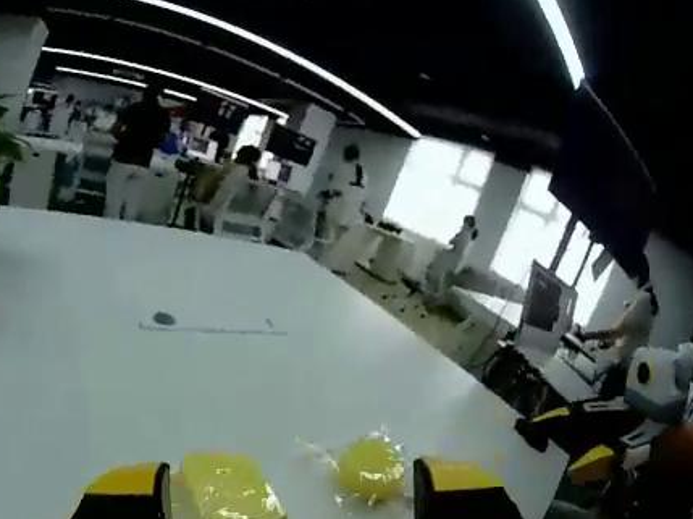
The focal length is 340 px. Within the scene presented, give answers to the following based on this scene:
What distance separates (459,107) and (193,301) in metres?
4.76

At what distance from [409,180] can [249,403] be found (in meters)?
5.79

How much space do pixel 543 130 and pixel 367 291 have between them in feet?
10.53

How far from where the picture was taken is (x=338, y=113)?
6.76 metres

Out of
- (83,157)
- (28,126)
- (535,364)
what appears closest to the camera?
(535,364)

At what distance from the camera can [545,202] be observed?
4.44 meters

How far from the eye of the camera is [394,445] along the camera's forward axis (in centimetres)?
44.0

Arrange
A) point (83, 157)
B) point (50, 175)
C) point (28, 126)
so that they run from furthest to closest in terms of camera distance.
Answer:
point (28, 126), point (83, 157), point (50, 175)

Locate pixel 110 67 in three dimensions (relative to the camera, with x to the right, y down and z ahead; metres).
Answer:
(-3.860, -3.598, 4.230)

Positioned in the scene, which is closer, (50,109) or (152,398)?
(152,398)

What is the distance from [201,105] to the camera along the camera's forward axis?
2.97 metres

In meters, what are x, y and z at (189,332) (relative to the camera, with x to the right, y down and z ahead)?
(-0.254, 0.115, 0.506)

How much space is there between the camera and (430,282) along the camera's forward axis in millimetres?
4811

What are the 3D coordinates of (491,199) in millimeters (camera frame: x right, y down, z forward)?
(2277, -973, 4953)

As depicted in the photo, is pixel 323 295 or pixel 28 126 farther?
pixel 28 126

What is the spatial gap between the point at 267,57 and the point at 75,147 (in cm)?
348.2

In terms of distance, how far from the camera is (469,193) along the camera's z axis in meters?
5.18

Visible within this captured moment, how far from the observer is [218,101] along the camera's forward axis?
10.089ft

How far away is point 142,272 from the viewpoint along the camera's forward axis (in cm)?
63.2

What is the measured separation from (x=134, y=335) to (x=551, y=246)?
510.7cm

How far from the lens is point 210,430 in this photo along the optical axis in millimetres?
329

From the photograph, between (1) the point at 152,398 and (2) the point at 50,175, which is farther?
(2) the point at 50,175

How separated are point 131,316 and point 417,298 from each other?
459.9 cm
